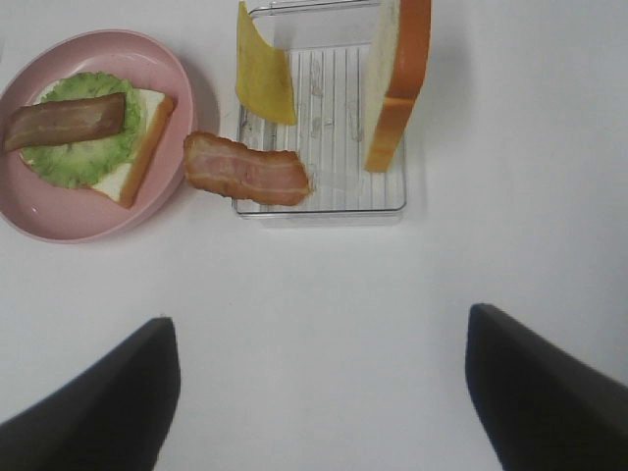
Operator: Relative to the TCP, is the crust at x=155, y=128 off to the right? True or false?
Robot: false
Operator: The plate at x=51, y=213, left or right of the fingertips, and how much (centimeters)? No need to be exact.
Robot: About 23 centimeters left, I think.
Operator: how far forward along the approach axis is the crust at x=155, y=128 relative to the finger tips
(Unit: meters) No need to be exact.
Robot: The crust at x=155, y=128: 0.34 meters.
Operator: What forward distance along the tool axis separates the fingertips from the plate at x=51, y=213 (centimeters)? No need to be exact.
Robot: 32 centimeters ahead.
